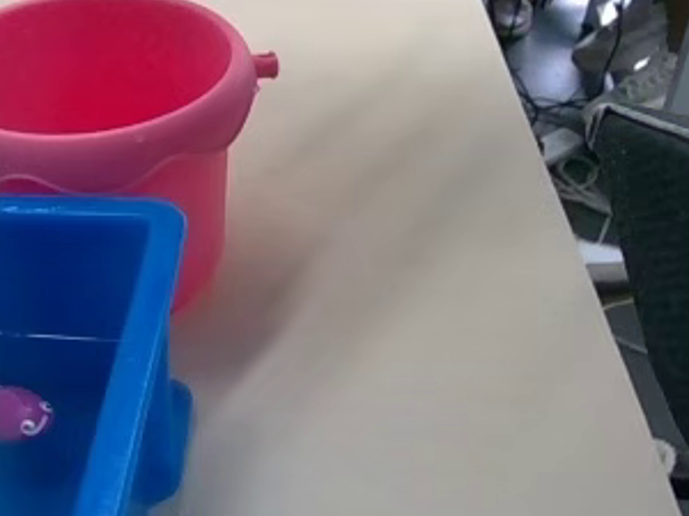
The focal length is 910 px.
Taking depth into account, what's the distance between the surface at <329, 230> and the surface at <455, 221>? 0.053 m
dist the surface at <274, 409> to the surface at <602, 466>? 0.103 m
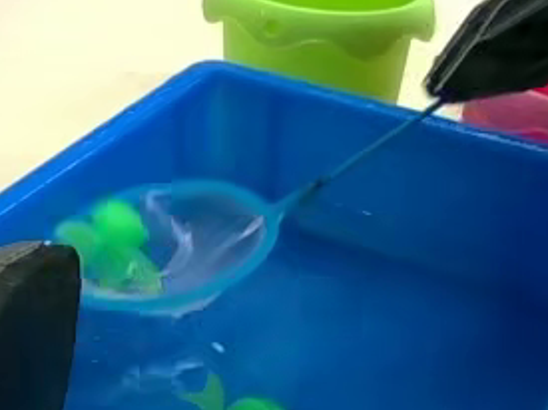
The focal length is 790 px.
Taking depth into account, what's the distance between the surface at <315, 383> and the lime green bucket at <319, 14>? 0.167 m
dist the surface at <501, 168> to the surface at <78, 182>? 0.145 m
